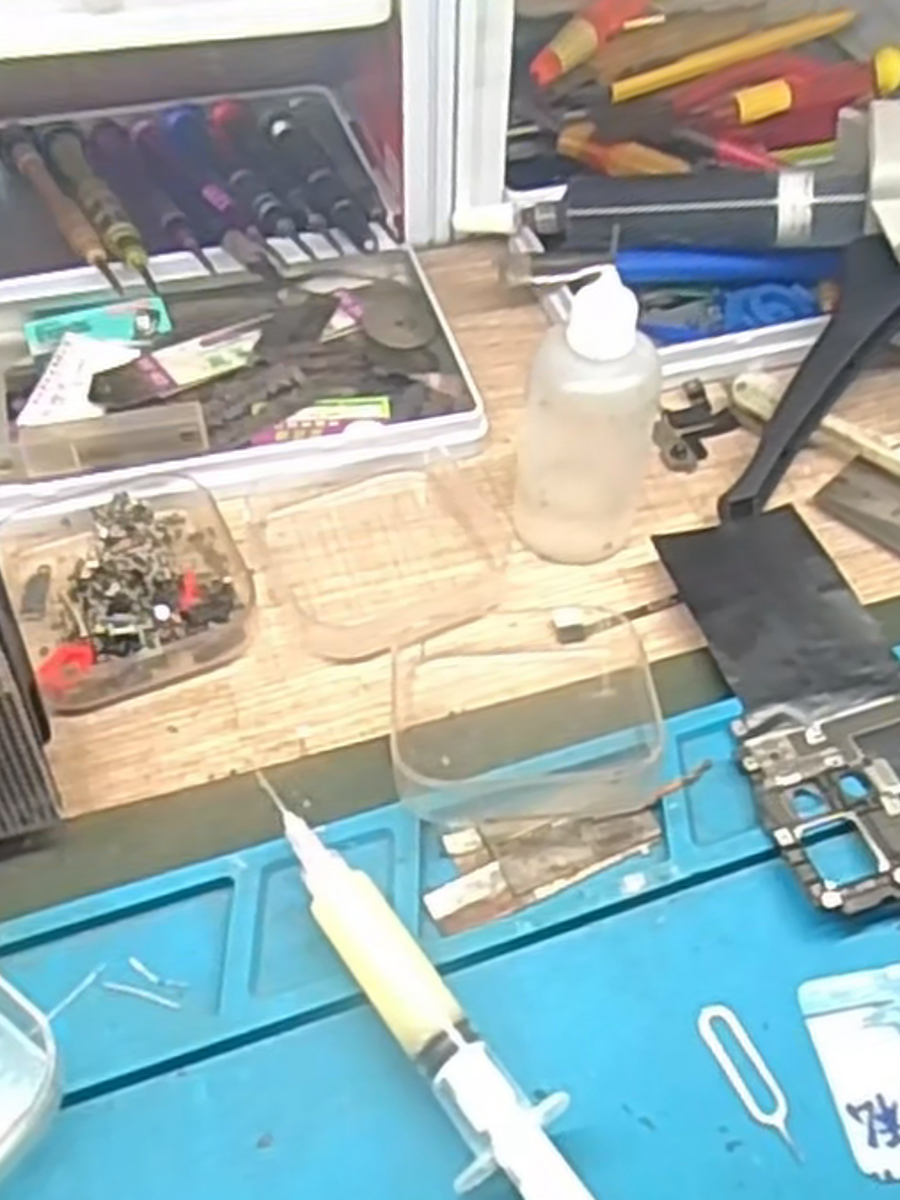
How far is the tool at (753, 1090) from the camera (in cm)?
24.2
